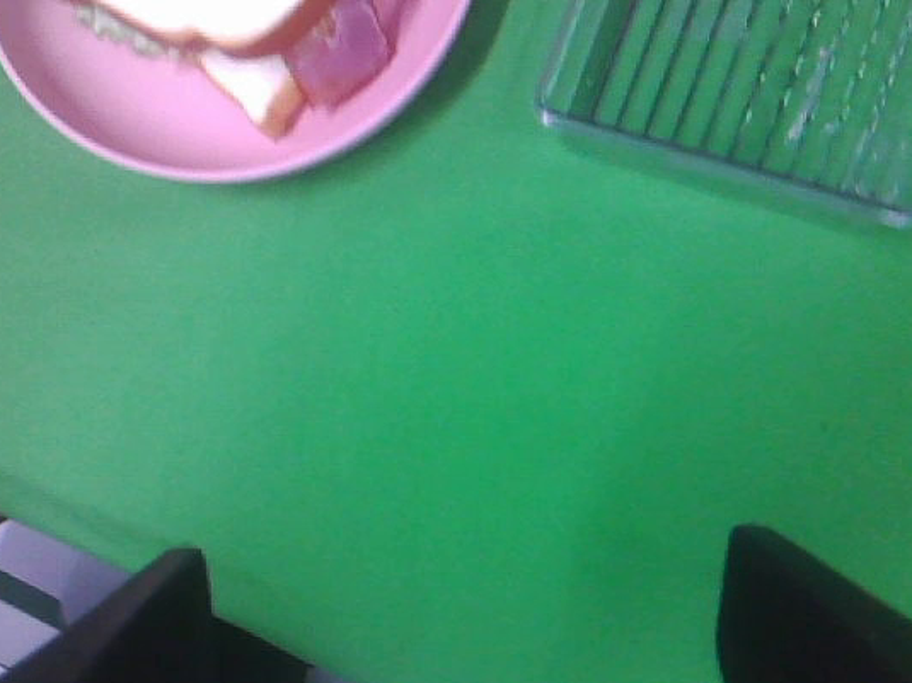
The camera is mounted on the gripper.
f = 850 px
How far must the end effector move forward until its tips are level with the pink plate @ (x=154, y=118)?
Still 27.0cm.

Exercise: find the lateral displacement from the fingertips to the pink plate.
Should be 11.7cm left.

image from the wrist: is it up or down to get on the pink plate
Move the hand up.

